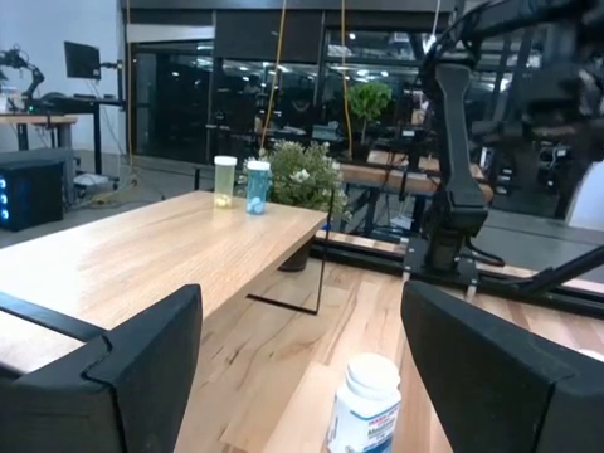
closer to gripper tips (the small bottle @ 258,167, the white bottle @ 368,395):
the white bottle
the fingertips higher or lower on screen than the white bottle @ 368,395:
higher
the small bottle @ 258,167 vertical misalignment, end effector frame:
3.9 cm down
